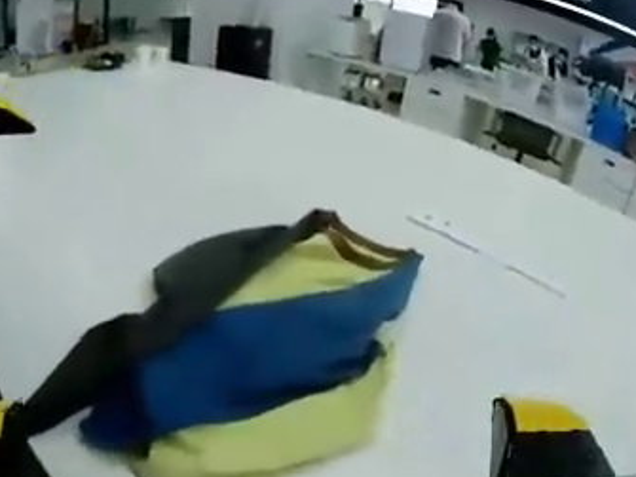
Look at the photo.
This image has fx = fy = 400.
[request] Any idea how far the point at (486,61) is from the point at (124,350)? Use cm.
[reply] Approx. 645.3cm.
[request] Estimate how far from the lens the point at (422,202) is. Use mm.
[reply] Approx. 688mm.
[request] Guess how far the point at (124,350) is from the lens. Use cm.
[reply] Approx. 28.1cm.
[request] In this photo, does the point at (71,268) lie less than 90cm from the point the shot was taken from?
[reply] Yes.
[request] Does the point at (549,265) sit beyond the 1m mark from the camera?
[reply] No.
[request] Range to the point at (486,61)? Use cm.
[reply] Approx. 538.8cm.
